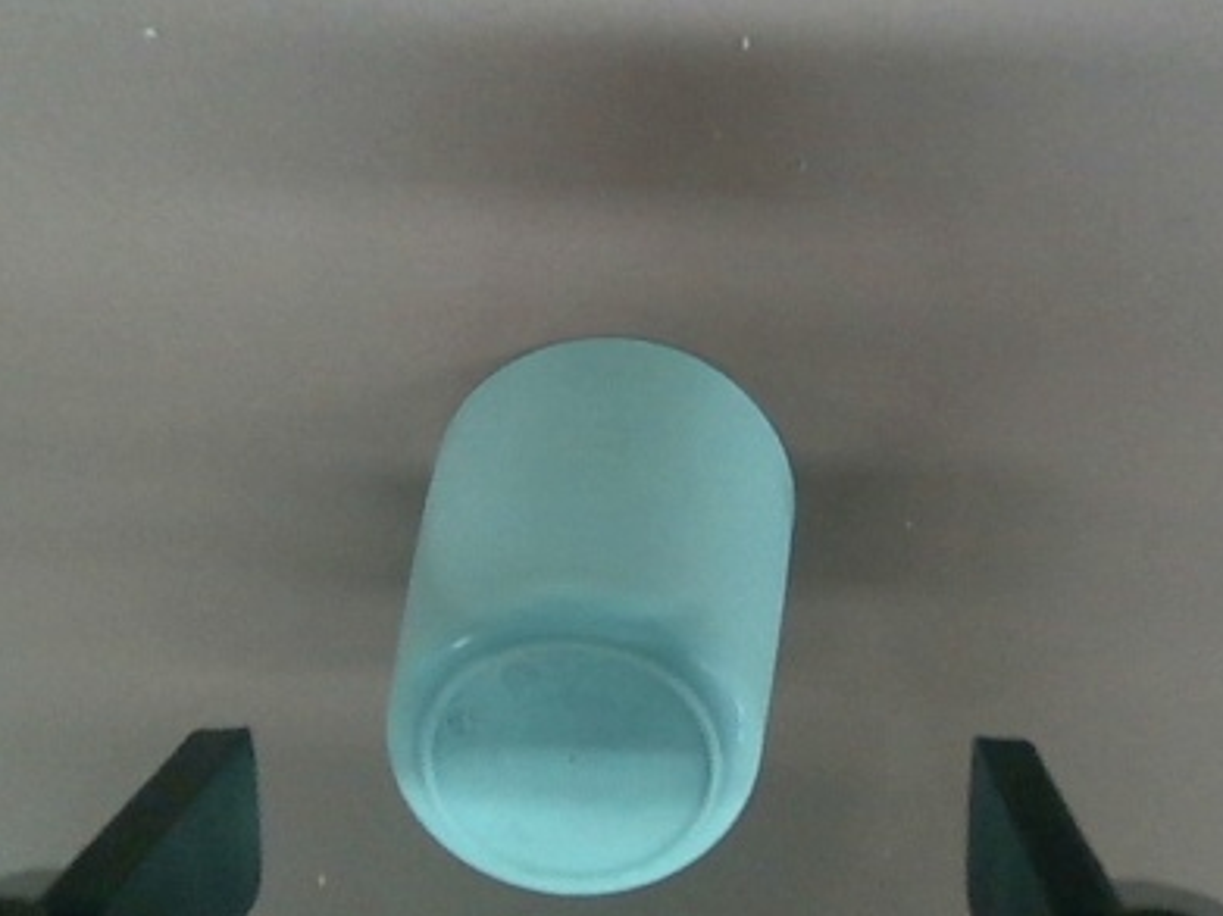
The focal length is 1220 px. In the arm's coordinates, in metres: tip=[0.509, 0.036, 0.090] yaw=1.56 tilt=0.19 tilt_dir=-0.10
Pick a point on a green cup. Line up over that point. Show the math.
Green cup: pixel (598, 651)
Spot straight below the gripper: (631, 709)
Error right in the image ~ -0.004 m
Error up in the image ~ 0.009 m
Image right, in the arm's axes = (cos(yaw), sin(yaw)) = (cos(1.56), sin(1.56)) = (0.011, 1.000)
Image up, in the arm's axes = (-sin(yaw), cos(yaw)) = (-1.000, 0.011)
Move = error right * image right + error up * image up = -0.004 * (0.011, 1.000) + 0.009 * (-1.000, 0.011) = (-0.009, -0.004) m
New position = tip + move = (0.509, 0.036) + (-0.009, -0.004) = (0.500, 0.032) m
Distance to move = sqrt((-0.009)**2 + (-0.004)**2) = 0.010 m
Lined up before the move (within 0.02 m)? 0.010 < 0.02, so yes
